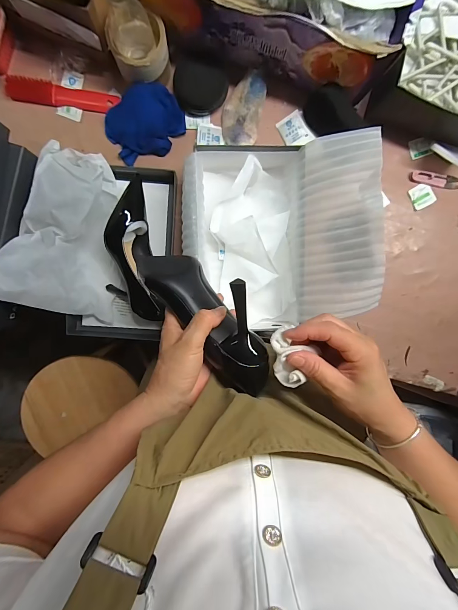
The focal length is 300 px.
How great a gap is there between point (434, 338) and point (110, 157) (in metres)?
0.717

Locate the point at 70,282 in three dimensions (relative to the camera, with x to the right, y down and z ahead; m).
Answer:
(-0.280, -0.039, 0.526)

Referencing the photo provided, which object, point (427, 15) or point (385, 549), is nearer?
point (385, 549)

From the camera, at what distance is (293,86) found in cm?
54.8

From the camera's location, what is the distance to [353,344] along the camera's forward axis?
267 mm

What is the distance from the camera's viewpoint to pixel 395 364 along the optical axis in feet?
2.002

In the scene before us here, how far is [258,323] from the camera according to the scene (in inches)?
22.43

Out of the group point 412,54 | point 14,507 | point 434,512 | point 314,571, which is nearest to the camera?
point 314,571

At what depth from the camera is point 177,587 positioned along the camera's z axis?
0.512 feet

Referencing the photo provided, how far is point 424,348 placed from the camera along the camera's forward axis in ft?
2.004

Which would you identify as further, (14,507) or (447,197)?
(447,197)

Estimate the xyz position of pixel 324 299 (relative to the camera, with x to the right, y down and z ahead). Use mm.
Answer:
(150, -7, 476)

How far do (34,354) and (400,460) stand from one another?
58.35 inches

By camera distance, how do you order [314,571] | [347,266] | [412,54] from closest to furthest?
1. [314,571]
2. [347,266]
3. [412,54]

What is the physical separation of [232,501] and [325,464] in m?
0.077

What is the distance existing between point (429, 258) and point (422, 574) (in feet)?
1.869

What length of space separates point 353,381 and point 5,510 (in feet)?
1.100

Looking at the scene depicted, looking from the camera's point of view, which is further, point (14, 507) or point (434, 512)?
point (14, 507)

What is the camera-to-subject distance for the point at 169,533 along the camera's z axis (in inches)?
6.86

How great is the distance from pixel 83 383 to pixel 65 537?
53.8 cm

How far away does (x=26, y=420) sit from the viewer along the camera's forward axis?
0.669 meters

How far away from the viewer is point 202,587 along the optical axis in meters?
0.157

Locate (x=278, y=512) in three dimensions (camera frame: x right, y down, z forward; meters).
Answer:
(0.033, 0.139, 0.194)
